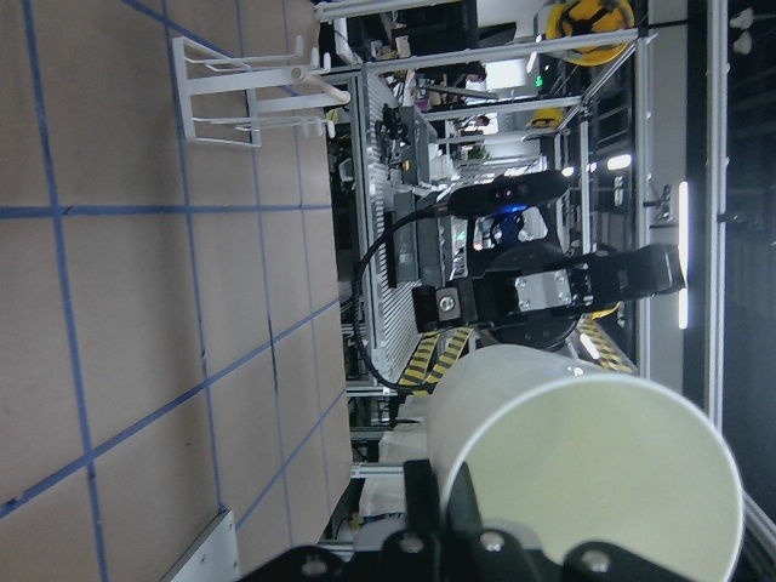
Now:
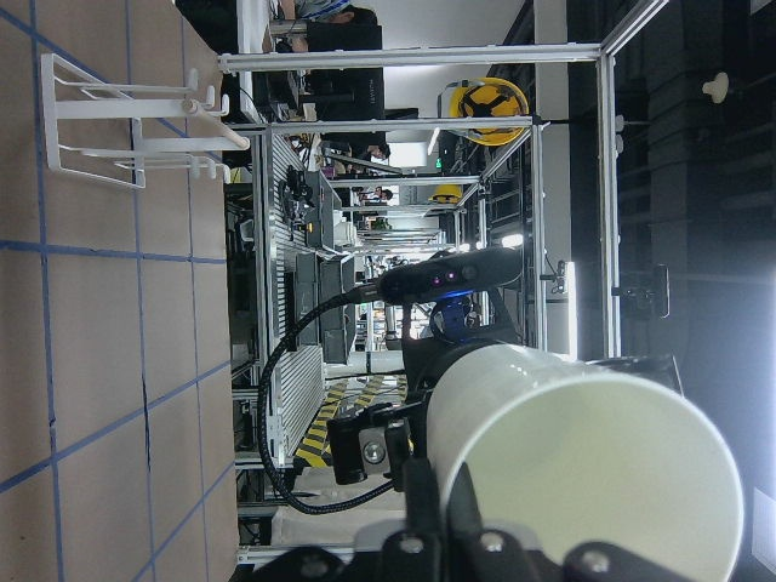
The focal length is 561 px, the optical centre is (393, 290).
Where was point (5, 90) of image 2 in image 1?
[149, 74]
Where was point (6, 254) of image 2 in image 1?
[161, 217]
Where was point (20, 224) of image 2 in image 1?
[169, 191]
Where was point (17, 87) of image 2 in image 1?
[157, 71]
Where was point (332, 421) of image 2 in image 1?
moved
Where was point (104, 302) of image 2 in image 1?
[235, 252]
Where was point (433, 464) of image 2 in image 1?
on the gripper
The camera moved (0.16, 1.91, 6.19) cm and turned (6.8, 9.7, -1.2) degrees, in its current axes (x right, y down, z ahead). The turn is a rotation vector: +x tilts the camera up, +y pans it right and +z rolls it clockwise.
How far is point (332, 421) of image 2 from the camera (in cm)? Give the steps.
Match in image 1: it moved, so can't triangulate
Estimated depth ~ 26.1 cm
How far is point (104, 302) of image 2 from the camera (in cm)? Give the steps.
Match in image 1: (235, 252)
Lens distortion: small
With the camera's turn undone = (235, 252) rotated by (-6.8, -9.7, 1.2) degrees = (127, 314)
Parallax in x = 127 - 104 = 23 px
Pixels from centre = 127 - 393 = -266 px
Depth = (focal length * move right - pixels from centre * move ahead) / parallax = (561 * 0.16 - (-266) * 6.19) / 23 = (89.76 - (-1646.54)) / 23 = 1736.3 / 23 = 75.5 cm
